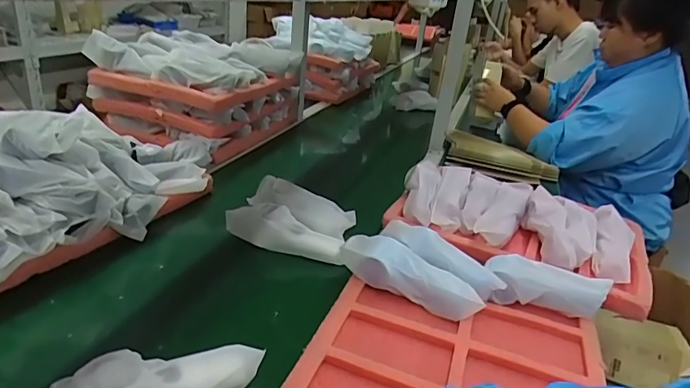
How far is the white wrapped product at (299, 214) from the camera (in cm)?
79.5
